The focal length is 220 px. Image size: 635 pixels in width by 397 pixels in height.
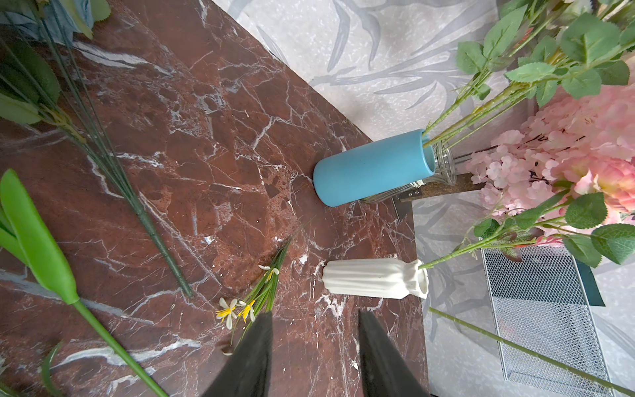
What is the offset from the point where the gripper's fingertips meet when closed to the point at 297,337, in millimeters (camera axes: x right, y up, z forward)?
(-32, -167, 272)

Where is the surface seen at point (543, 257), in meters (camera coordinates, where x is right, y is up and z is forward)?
(0.588, -0.145, 0.573)

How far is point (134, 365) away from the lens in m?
0.218

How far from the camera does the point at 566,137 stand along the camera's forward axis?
1.572ft

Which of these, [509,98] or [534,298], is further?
[534,298]

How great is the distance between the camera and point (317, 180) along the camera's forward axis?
0.450 metres

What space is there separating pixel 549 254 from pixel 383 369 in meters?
0.773

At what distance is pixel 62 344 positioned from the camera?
0.191 metres

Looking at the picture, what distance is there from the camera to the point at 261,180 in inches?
14.77

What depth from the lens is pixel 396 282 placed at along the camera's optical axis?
1.113 feet

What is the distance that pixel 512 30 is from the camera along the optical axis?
0.879 ft

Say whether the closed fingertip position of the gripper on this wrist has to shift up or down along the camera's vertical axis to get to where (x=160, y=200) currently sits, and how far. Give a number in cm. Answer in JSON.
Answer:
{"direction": "up", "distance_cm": 4.7}

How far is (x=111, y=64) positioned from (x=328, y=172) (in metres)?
0.330

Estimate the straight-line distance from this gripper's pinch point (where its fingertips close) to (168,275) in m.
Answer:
0.236

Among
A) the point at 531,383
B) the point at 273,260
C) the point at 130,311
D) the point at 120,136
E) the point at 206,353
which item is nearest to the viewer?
the point at 130,311

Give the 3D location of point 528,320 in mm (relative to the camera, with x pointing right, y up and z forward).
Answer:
(549, -298, 573)

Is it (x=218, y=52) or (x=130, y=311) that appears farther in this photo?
(x=218, y=52)

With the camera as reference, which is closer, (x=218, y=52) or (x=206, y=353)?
(x=206, y=353)

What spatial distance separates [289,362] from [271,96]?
43.4cm

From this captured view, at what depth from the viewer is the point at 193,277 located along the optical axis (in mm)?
274

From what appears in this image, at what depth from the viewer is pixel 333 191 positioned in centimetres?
43.6

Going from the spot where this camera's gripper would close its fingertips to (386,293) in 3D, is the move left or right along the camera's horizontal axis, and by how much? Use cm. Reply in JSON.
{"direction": "right", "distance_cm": 11.1}

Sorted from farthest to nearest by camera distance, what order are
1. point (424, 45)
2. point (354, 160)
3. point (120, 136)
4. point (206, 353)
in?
point (424, 45)
point (354, 160)
point (206, 353)
point (120, 136)

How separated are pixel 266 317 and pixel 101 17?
0.356 m

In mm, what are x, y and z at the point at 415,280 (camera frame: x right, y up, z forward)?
(144, -112, 322)

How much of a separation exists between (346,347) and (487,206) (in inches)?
19.78

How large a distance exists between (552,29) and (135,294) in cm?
55.0
